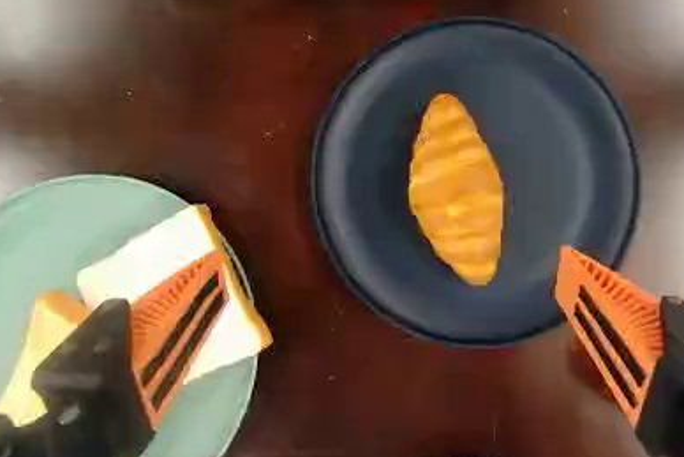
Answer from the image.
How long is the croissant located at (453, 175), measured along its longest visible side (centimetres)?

Probably 13.0 centimetres.

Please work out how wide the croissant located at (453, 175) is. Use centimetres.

I'd estimate 6.6 centimetres.

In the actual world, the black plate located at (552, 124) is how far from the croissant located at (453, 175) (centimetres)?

It comes to 10.9 centimetres.

